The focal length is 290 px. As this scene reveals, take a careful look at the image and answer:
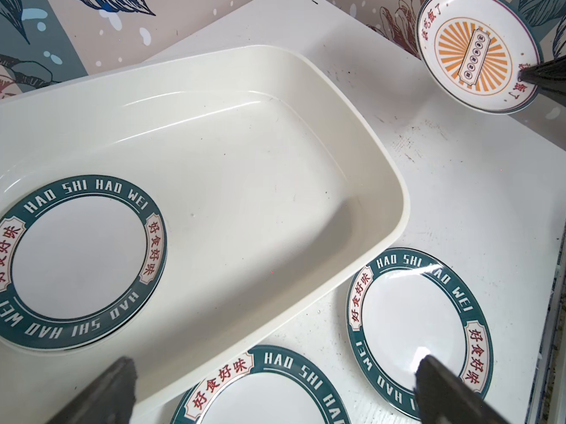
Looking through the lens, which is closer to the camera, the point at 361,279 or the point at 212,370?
the point at 212,370

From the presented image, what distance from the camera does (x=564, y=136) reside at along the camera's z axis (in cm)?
60.7

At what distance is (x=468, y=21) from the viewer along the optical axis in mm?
391

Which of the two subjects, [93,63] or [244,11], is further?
[244,11]

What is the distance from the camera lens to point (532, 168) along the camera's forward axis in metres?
0.530

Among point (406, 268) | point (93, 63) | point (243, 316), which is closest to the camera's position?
point (243, 316)

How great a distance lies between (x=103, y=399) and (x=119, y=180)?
317mm

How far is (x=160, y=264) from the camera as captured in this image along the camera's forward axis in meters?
0.313

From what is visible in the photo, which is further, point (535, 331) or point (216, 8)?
point (216, 8)

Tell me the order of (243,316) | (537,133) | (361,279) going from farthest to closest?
(537,133) → (361,279) → (243,316)

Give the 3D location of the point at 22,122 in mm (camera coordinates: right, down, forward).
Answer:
(-290, -94, 310)

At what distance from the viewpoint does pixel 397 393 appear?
320 millimetres

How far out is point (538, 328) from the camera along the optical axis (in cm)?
39.8

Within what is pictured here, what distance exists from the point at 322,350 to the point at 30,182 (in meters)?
0.396

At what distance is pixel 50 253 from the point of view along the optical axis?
0.311 metres

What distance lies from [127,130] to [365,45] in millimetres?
497

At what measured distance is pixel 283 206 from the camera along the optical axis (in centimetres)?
39.8

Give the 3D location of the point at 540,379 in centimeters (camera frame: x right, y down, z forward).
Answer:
(32.0, 19.5, 37.5)

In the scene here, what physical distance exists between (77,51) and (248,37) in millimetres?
290

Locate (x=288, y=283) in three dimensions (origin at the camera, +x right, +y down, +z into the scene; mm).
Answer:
(6, 81, 355)

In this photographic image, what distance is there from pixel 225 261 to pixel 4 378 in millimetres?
223

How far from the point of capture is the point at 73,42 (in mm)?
392

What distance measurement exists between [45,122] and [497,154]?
69.3 centimetres
